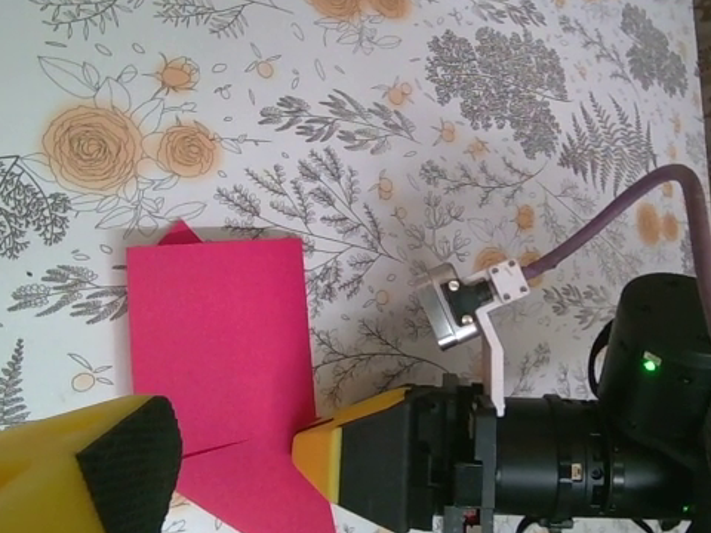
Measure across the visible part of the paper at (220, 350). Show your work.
Actual size ≈ 14.1 cm
Edge pixels: (208, 243), (243, 532)
Apparent size = √((243 − 208)² + (532 − 243)²) = 291 px
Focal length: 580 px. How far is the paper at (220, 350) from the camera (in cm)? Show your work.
Distance = focal length × actual size ÷ apparent size = 580 × 14.1 ÷ 291 = 28.1 cm
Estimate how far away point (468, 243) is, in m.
0.402
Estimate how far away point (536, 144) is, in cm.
46.3
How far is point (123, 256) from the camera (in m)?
0.265
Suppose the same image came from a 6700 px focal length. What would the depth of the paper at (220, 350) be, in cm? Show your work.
Distance = focal length × actual size ÷ apparent size = 6700 × 14.1 ÷ 291 = 324.6 cm
